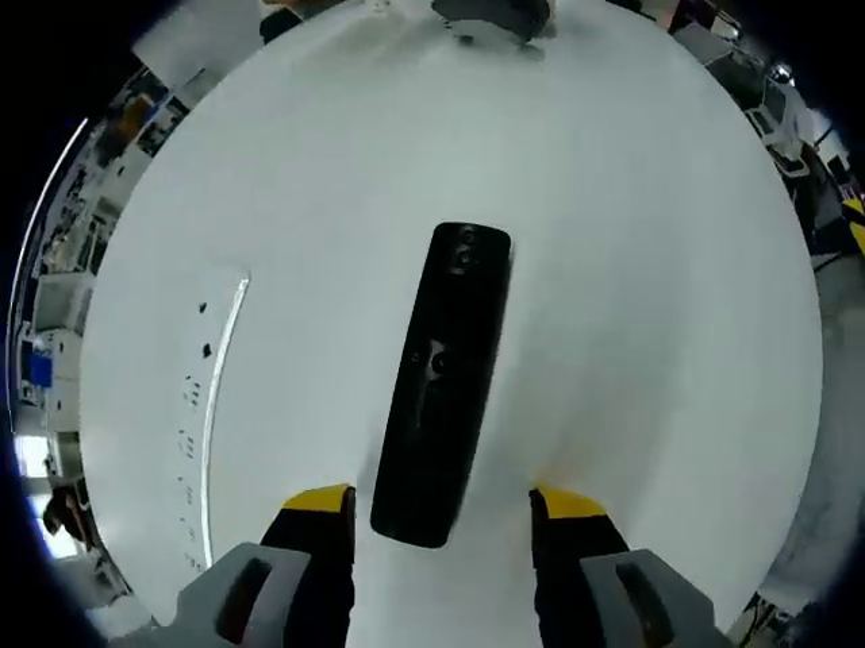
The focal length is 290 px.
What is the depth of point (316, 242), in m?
0.156
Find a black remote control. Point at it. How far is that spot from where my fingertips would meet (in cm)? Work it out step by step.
Where the fingertips would meet: pixel (441, 455), depth ≈ 12.4 cm
Black remote control: pixel (454, 327), depth ≈ 13.0 cm
Forward = object depth - fingertip depth = 13.0 - 12.4 = 0.6 cm
Right of the fingertips ≈ 0.6 cm
Down from the fingertips ≈ -5.9 cm
Straight-line distance = √(forward² + right² + down²) = √(0.6² + 0.6² + (-5.9)²) = 6.0 cm
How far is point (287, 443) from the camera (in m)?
0.141
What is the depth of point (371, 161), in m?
0.162
